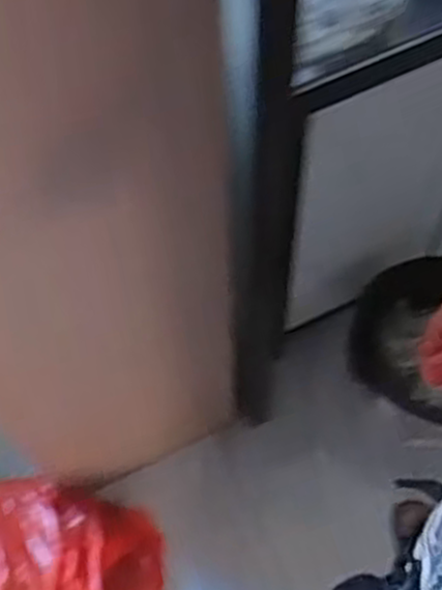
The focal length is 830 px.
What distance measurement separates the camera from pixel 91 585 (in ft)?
4.18

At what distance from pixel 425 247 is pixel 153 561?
2.234 ft

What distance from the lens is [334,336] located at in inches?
59.94

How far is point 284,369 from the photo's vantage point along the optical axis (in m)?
1.51

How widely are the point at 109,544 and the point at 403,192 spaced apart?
0.71 metres

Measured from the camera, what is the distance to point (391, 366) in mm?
1360

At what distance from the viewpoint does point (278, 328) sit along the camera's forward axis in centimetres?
143.8

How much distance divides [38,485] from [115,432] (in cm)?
18.8

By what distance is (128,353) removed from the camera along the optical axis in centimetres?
112.7

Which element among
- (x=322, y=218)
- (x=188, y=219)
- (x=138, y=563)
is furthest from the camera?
(x=138, y=563)

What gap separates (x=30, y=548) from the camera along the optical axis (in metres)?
1.25

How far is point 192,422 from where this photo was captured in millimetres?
1397

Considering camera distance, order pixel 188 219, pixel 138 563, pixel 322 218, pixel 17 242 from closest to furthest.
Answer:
1. pixel 17 242
2. pixel 188 219
3. pixel 322 218
4. pixel 138 563

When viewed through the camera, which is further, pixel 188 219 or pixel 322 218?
pixel 322 218

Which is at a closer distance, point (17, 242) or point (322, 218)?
point (17, 242)

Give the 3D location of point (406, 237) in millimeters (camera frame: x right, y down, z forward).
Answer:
(295, -93, 1345)

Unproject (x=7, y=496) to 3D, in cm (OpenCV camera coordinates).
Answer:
(-33.5, 31.2, 131.5)

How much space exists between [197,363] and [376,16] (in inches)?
23.96

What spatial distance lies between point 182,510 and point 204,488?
5.2 centimetres

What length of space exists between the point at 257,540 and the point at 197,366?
0.37 metres

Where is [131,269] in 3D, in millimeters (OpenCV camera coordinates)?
(-106, -32, 983)

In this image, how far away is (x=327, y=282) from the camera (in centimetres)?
138.4
